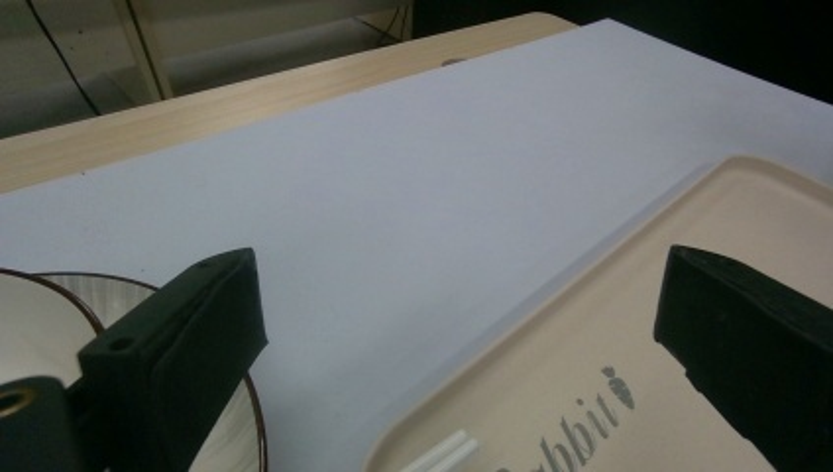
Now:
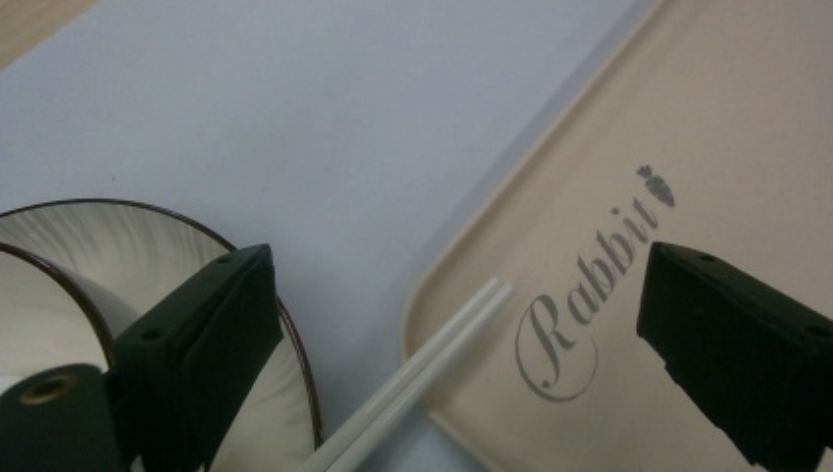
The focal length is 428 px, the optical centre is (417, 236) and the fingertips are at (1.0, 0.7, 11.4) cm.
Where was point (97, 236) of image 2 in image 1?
[115, 305]
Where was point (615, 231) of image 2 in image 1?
[579, 420]
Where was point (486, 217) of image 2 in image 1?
[461, 380]
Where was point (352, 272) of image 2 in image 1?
[329, 404]
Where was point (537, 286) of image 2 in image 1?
[499, 460]
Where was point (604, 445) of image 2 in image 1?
out of view
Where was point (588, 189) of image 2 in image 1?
[556, 377]
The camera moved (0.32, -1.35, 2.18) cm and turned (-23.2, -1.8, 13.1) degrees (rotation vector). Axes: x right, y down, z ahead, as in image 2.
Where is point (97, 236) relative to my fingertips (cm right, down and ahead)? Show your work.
Match in image 1: (115, 305)
Lens distortion: small
With the camera's turn undone = (115, 305) rotated by (23.2, 1.8, -13.1) degrees = (142, 195)
Shift in x = 142 - 97 = 45 px
Pixels from centre = 142 - 417 = -275 px
Depth = (focal length * move right - pixels from centre * move ahead) / shift = (428 * 0.32 - (-275) * 2.18) / 45 = (136.96 - (-599.5)) / 45 = 736.46 / 45 = 16.4 cm
Right of the camera = (x - centre x) * depth / focal length = (97 - 417) * 16.4 / 428 = -12.3 cm
Down from the camera = (y - centre y) * depth / focal length = (236 - 236) * 16.4 / 428 = 0.0 cm
From the fingertips = (right, down, depth) - fingertips = (-12.3, 0.0, 16.4) - (1.0, 0.7, 11.4) = (-13.3, -0.7, 5.0) cm
Would the fingertips close on that exact spot? no
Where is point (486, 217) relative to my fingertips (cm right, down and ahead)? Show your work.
Match in image 1: (461, 380)
Lens distortion: small
With the camera's turn undone = (461, 380) rotated by (23.2, 1.8, -13.1) degrees = (483, 189)
Shift in y = 189 - 217 = -28 px
Pixels from centre = 189 - 236 = -47 px
Depth = (focal length * move down - pixels from centre * move ahead) / shift = (428 * (-1.35) - (-47) * 2.18) / (-28) = (-577.8 - (-102.46)) / (-28) = -475.34 / (-28) = 17.0 cm
Right of the camera = (x - centre x) * depth / focal length = (486 - 417) * 17.0 / 428 = 2.7 cm
Down from the camera = (y - centre y) * depth / focal length = (217 - 236) * 17.0 / 428 = -0.8 cm
From the fingertips = (right, down, depth) - fingertips = (2.7, -0.8, 17.0) - (1.0, 0.7, 11.4) = (1.7, -1.5, 5.6) cm
Would the fingertips close on that exact spot? no
